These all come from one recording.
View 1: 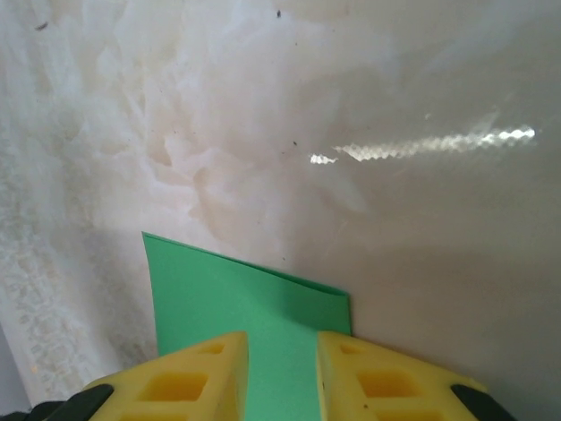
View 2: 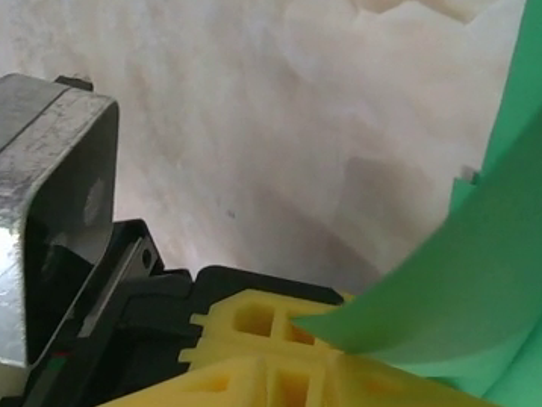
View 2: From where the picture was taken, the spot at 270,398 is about 132 millimetres away.
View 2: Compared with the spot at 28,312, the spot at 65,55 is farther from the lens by 262 millimetres.
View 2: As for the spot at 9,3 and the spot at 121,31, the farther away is the spot at 9,3.
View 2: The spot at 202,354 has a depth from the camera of 139 millimetres.
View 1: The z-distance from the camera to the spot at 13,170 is 238 millimetres.
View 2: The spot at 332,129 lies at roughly 168 millimetres from the camera.
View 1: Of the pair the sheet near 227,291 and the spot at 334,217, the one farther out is the sheet near 227,291.
